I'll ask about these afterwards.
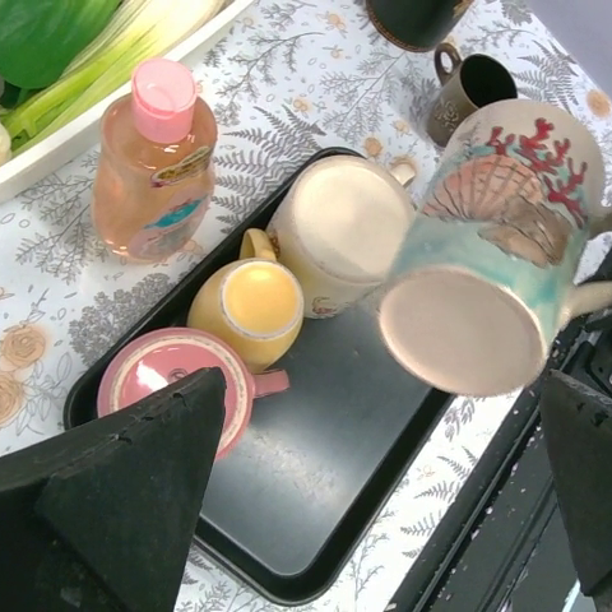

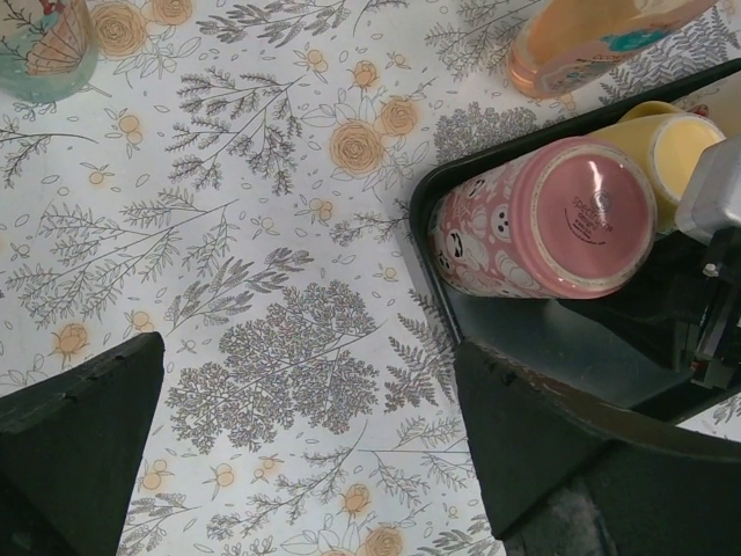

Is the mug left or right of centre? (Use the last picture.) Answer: Right.
